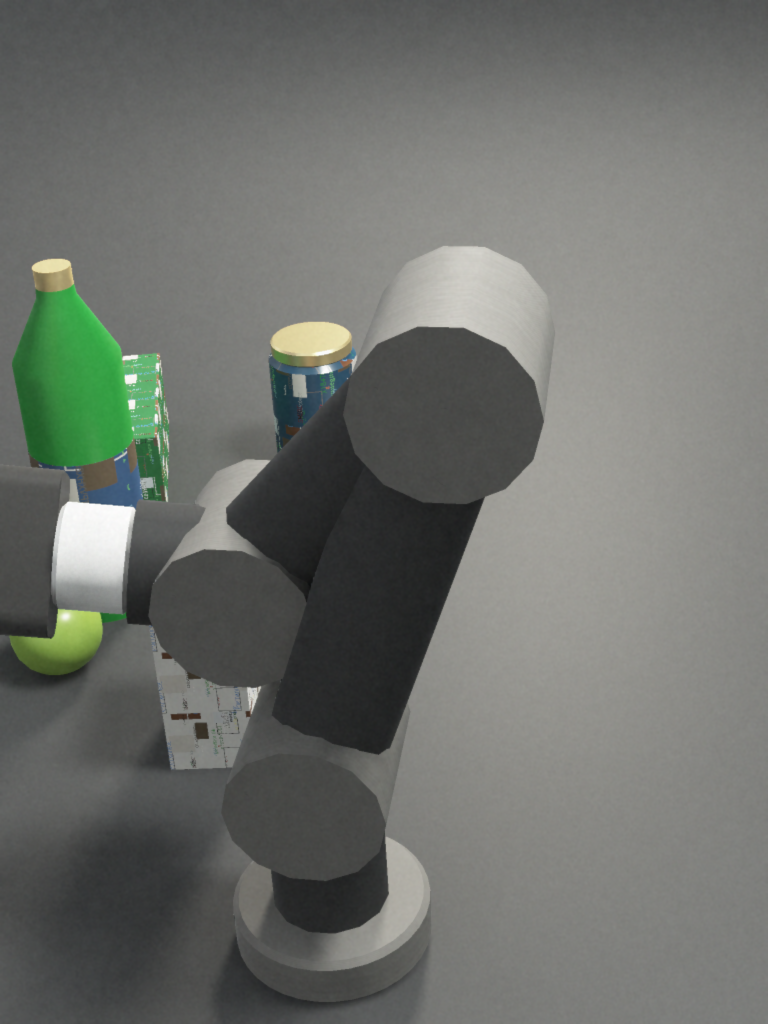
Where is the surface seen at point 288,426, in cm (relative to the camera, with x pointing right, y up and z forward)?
(-9.4, 8.4, 148.5)

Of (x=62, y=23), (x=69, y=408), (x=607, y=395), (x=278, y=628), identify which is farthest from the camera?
(x=62, y=23)

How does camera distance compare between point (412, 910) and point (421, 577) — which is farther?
point (412, 910)

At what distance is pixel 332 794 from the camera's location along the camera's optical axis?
33.84 inches

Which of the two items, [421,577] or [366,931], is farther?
[366,931]

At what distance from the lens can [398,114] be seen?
103.32 inches

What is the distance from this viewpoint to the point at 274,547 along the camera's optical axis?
0.838m

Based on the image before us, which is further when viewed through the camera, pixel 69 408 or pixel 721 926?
pixel 69 408

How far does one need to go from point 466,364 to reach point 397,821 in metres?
0.466

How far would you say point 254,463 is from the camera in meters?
0.926

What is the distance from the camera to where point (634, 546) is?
1376mm

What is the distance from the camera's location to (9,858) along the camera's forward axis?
1.062m

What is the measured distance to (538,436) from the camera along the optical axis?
28.52 inches

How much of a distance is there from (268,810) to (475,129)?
1.853 meters

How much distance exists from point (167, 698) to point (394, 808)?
18.3 cm

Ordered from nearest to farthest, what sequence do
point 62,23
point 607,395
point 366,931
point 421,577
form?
point 421,577 → point 366,931 → point 607,395 → point 62,23

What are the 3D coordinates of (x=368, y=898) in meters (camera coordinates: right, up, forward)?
(-0.010, -0.240, 0.939)

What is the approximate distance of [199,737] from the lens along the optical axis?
44.08 inches

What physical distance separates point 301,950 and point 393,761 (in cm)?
13.6

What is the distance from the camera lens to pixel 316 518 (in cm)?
81.4

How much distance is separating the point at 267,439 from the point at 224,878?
647 millimetres

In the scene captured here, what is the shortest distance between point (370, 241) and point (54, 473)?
1.269 meters

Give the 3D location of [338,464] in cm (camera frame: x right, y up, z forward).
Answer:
(-2.4, 2.5, 78.9)
